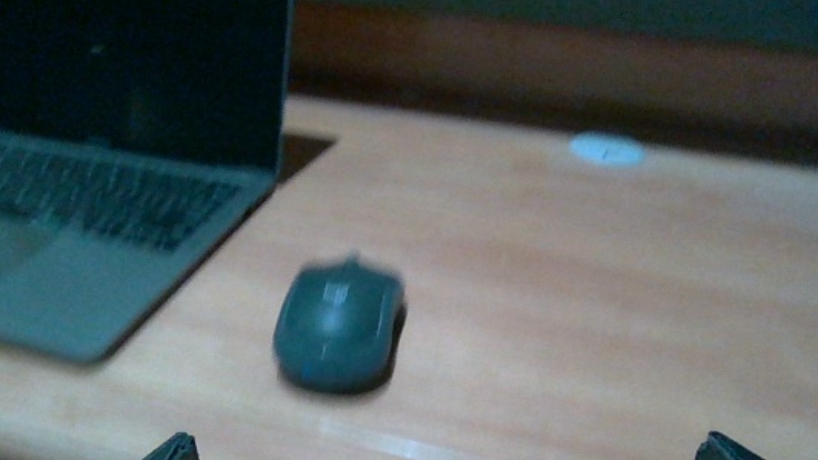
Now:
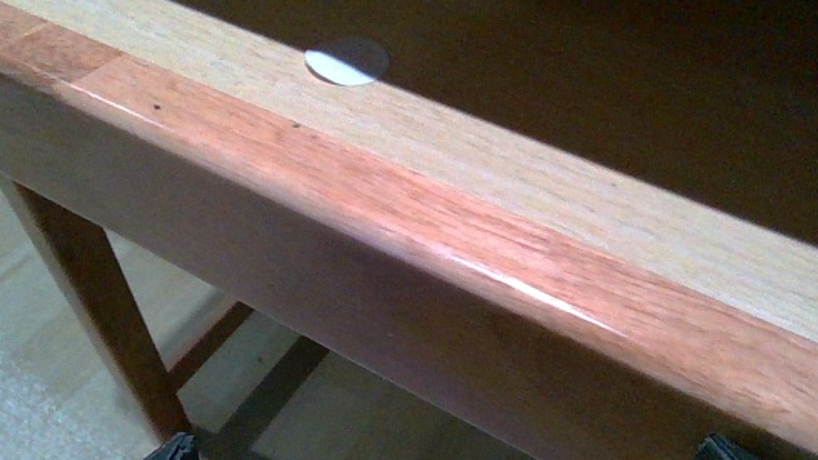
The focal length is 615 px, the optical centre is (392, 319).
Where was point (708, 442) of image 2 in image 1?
on the gripper
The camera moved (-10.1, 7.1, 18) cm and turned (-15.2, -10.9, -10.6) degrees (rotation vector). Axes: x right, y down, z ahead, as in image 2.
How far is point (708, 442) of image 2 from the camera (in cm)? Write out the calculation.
Match in image 1: it moves with the camera, so can't triangulate
Depth by eye ≈ 9.8 cm
